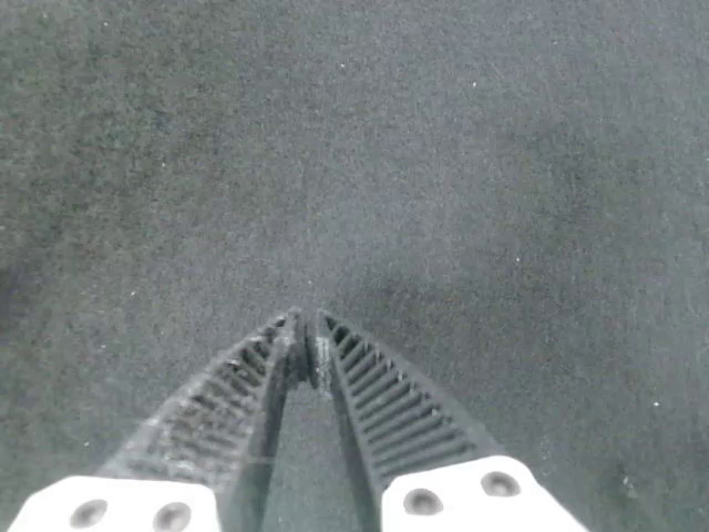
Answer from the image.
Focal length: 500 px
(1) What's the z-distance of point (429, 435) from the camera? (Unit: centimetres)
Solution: 8.9
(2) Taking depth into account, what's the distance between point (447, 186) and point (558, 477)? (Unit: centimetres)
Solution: 10.9
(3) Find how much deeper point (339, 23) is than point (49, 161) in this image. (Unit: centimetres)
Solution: 4.1
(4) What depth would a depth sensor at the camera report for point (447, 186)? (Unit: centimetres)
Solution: 19.0
